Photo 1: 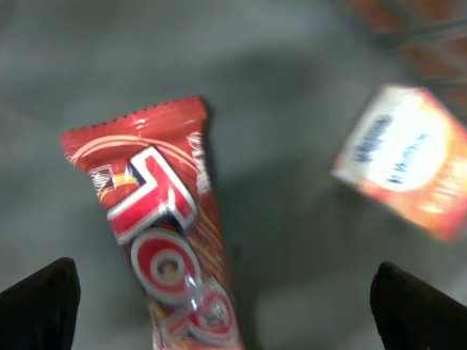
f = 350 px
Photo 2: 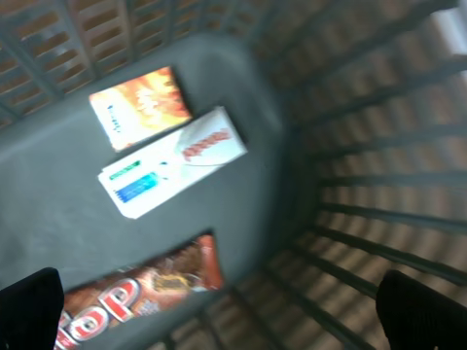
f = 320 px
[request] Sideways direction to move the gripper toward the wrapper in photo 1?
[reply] right
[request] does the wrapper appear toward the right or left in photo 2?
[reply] left
